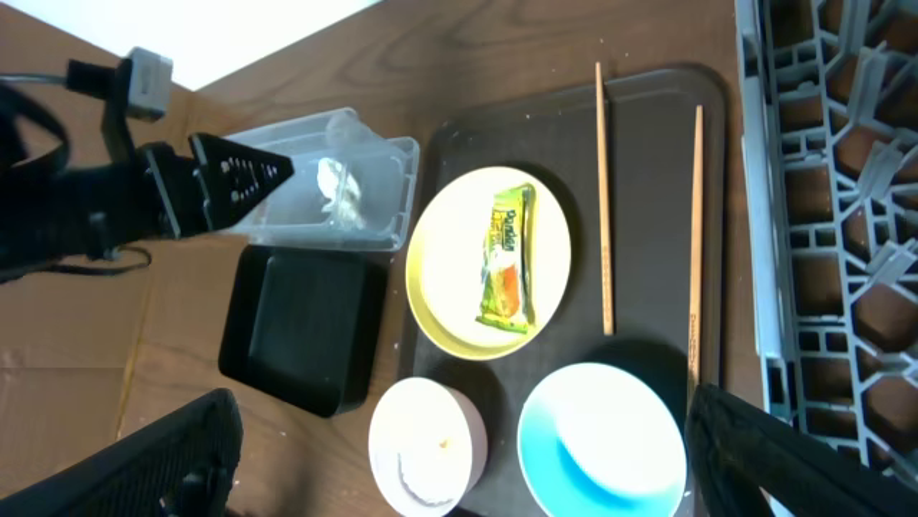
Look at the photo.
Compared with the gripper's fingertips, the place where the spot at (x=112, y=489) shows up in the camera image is lower.
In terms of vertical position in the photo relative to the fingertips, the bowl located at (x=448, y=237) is further up.
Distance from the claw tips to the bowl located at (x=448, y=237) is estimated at 40 cm.
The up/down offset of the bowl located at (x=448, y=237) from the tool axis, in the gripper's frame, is 12 cm down.
